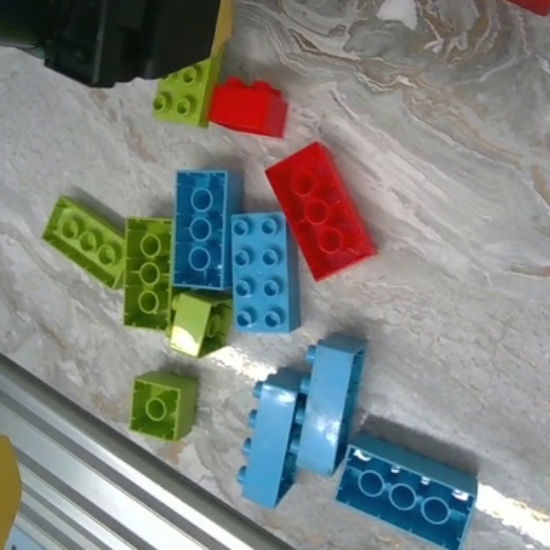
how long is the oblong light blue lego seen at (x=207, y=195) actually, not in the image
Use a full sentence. Physically, the oblong light blue lego seen at (x=207, y=195) is about 2.5 inches in length.
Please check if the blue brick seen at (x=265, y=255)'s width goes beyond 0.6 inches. yes
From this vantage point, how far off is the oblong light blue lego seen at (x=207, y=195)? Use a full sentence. In this image, the depth of the oblong light blue lego seen at (x=207, y=195) is roughly 12.1 inches.
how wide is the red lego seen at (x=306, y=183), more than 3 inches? no
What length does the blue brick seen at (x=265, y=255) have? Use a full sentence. The span of the blue brick seen at (x=265, y=255) along its longest direction is 2.4 inches.
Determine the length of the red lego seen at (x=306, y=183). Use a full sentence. Measured end to end, the red lego seen at (x=306, y=183) is approximately 2.5 inches.
